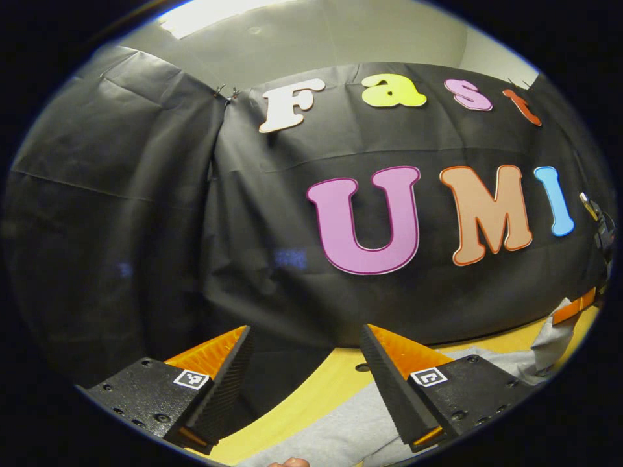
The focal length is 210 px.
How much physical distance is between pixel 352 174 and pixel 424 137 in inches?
11.42

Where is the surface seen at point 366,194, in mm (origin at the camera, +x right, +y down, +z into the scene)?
(163, -131, 583)

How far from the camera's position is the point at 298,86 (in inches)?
27.97

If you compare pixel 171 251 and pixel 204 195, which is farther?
pixel 204 195

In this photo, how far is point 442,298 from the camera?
1.642 feet

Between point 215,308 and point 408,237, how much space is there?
26.17 inches

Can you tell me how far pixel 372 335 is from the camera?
12.5 centimetres

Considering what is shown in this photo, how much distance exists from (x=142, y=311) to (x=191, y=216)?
374 millimetres

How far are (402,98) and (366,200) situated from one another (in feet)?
1.633

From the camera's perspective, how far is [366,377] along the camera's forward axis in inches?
16.87

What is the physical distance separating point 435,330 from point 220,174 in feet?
3.134

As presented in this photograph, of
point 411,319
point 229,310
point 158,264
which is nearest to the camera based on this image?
point 158,264

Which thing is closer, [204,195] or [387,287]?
[387,287]

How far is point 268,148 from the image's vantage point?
71.2cm

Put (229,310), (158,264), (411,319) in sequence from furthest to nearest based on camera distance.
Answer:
(229,310)
(411,319)
(158,264)

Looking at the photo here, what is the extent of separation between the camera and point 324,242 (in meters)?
0.620

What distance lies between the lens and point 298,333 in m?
0.644

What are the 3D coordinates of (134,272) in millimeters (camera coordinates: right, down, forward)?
(-426, 106, 358)

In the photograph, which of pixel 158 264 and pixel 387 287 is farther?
pixel 387 287

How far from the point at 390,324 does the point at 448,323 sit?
19.0 cm

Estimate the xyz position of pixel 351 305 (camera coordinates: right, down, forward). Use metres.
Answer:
(0.122, 0.247, 0.590)

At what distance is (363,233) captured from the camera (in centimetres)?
58.2

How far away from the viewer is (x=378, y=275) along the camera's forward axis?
1.847ft
